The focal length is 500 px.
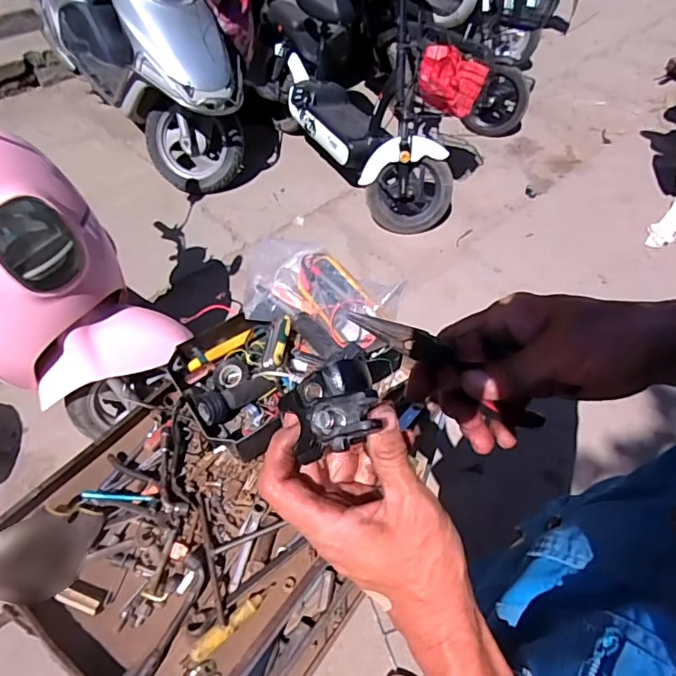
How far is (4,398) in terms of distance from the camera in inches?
62.60

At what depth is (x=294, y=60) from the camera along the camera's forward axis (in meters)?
2.069

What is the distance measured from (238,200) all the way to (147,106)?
0.484 m

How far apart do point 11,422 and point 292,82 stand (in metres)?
1.689

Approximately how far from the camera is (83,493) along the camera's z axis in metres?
0.733

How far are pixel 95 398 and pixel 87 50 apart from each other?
1.572 m

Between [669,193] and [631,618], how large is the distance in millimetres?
2342

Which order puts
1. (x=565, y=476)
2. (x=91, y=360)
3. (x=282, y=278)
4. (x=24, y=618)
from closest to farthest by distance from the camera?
(x=24, y=618)
(x=282, y=278)
(x=91, y=360)
(x=565, y=476)

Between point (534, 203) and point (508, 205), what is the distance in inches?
4.39

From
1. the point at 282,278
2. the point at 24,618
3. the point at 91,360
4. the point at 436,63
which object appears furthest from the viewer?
the point at 436,63

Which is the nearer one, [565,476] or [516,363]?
[516,363]

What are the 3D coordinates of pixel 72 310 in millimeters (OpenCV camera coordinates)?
(-604, -63, 1142)

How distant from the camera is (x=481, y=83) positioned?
1.751 metres

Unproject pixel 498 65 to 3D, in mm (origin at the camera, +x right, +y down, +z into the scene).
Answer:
(710, -1205, 2218)

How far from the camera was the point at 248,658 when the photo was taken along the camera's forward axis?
593mm

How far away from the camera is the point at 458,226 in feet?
6.740

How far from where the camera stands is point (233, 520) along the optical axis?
2.375 ft

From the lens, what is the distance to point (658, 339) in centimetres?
28.8

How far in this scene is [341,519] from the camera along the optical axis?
0.933ft

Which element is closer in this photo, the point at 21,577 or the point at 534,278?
the point at 21,577

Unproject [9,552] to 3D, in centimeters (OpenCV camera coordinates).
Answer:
(-42.5, 27.8, 65.1)

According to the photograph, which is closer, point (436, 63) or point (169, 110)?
point (436, 63)

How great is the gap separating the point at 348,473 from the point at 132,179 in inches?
82.71
